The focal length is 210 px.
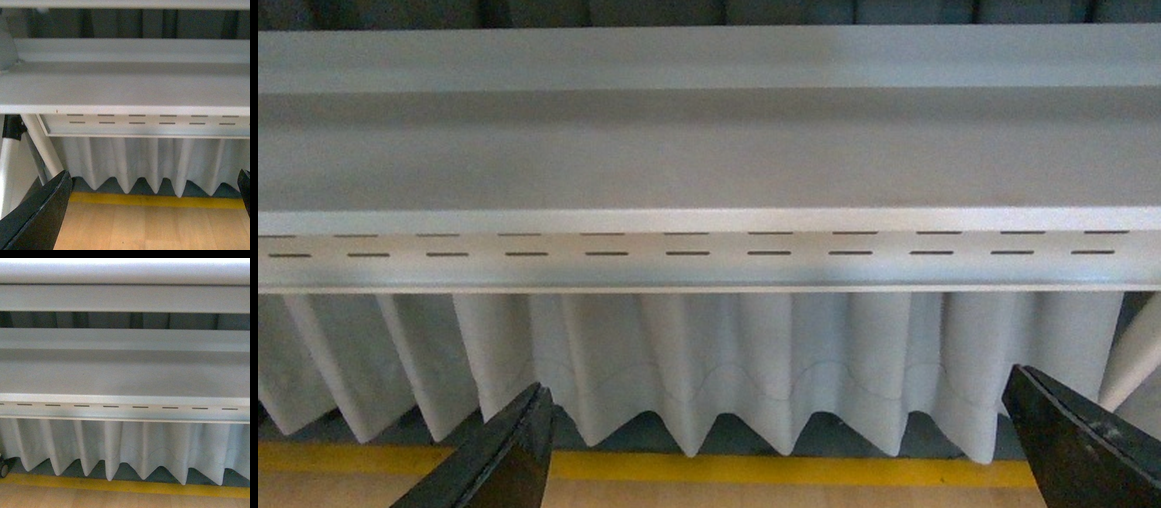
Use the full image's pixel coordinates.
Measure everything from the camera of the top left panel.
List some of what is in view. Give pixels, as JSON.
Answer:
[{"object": "grey metal shelf rail", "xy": [164, 125]}]

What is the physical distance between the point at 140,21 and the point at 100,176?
21.37 inches

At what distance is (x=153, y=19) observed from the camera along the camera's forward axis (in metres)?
0.537

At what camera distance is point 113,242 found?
25.79 inches

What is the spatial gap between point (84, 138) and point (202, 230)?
499mm

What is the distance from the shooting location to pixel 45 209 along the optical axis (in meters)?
0.077

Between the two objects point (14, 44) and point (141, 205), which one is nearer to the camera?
point (14, 44)

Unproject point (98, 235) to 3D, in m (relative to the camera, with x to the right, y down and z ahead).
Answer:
(-0.086, 0.363, 0.677)

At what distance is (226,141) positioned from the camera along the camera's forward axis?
72.5 cm

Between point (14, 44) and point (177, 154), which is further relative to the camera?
point (177, 154)

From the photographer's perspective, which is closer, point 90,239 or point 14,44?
point 14,44

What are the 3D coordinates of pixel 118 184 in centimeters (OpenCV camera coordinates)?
(-2.4, 22.5, 79.1)

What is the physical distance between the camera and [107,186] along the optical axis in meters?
0.788

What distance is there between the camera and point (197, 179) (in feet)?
2.484

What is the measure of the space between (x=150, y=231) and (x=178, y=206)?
133mm

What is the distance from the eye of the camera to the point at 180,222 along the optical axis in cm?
70.6

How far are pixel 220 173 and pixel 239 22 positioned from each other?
486 mm

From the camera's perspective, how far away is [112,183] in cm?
79.5
